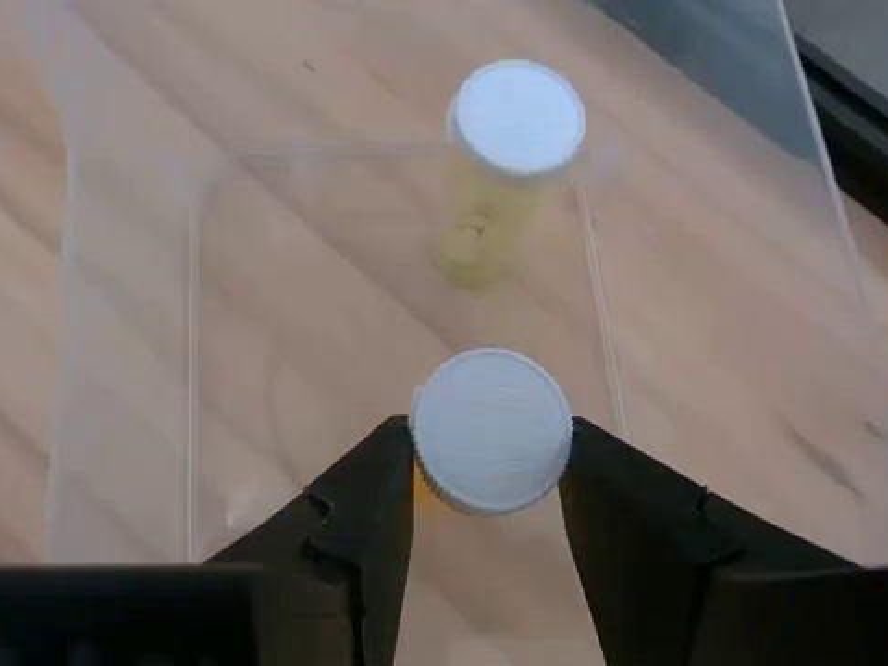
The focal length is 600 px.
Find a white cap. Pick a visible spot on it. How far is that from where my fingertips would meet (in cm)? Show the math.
Where the fingertips would meet: at (493, 439), depth ≈ 10.9 cm
White cap: at (491, 415), depth ≈ 8.9 cm
Ahead = object depth − fingertip depth = 8.9 − 10.9 = -2.0 cm
Right of the fingertips ≈ -0.2 cm
Down from the fingertips ≈ -0.7 cm
Straight-line distance = √(ahead² + right² + down²) = √((-2.0)² + (-0.2)² + (-0.7)²) = 2.1 cm
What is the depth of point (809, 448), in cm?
16.9
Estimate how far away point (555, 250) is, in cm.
18.2
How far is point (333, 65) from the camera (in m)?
0.195
